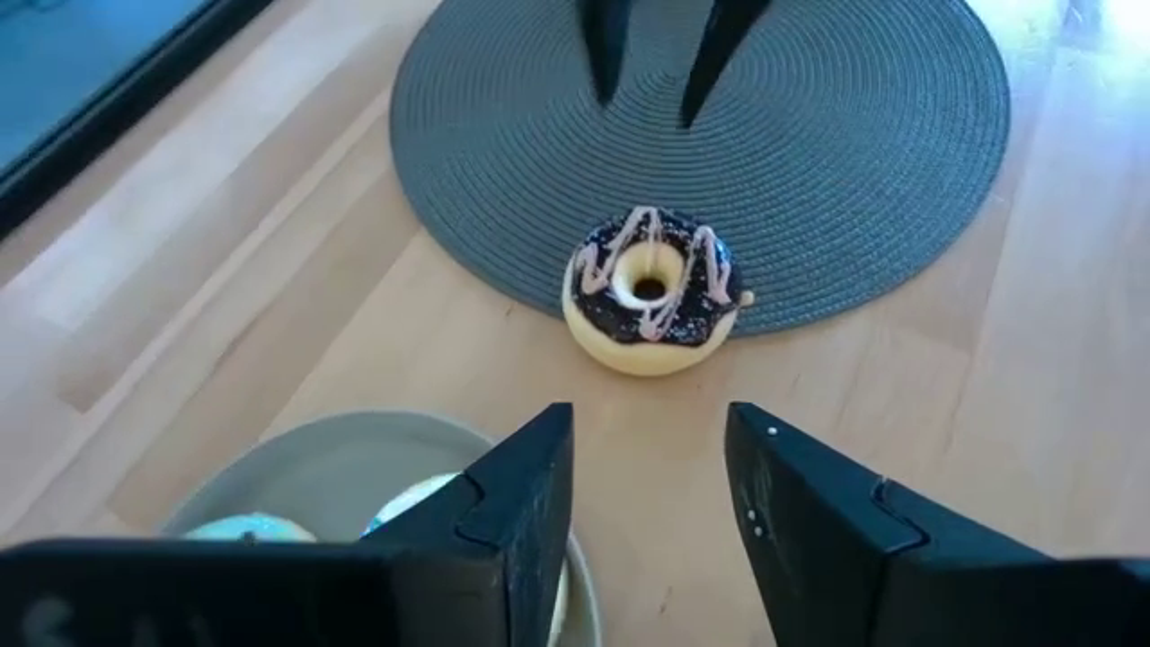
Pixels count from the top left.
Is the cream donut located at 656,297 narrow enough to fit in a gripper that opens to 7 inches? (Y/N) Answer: Y
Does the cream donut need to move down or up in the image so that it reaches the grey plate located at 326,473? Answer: down
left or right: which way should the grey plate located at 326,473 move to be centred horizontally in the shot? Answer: right
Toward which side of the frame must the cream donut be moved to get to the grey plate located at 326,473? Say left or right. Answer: left
